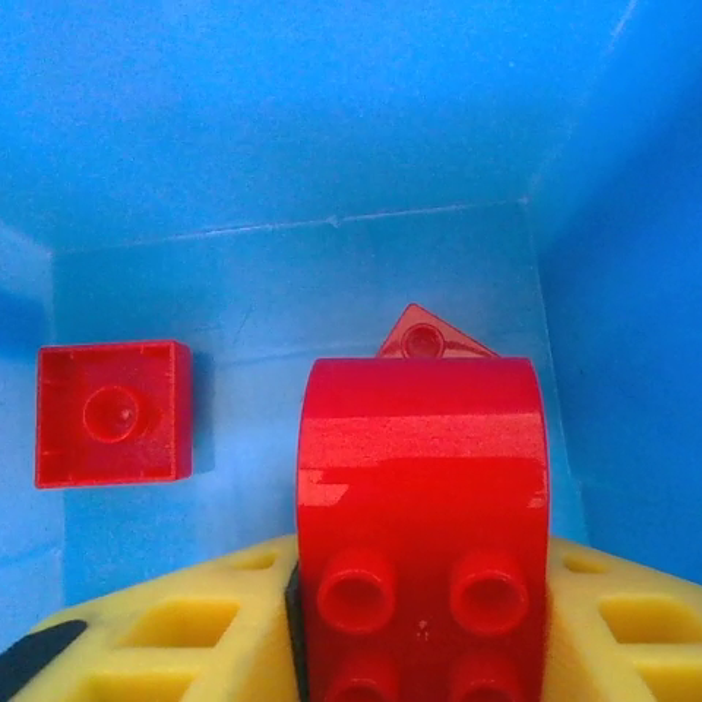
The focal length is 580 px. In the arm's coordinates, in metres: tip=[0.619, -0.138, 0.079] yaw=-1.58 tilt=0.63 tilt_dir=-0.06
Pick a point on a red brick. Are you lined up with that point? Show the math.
Red brick: pixel (421, 468)
Going straight down, the gripper lands at: (418, 567)
Error right in the image ≈ 0.000 m
Error up in the image ≈ 0.016 m
Image right, in the arm's axes = (cos(yaw), sin(yaw)) = (cos(-1.58), sin(-1.58)) = (-0.009, -1.000)
Image up, in the arm's axes = (-sin(yaw), cos(yaw)) = (1.000, -0.009)
Move = error right * image right + error up * image up = 0.000 * (-0.009, -1.000) + 0.016 * (1.000, -0.009) = (0.016, 0.000) m
Goal = tip + move = (0.619, -0.138) + (0.016, 0.000) = (0.635, -0.138) m
Length of the move = sqrt(0.016^2 + 0.000^2) = 0.016 m
Lined up (within 0.02 m)? 0.016 < 0.02, so yes
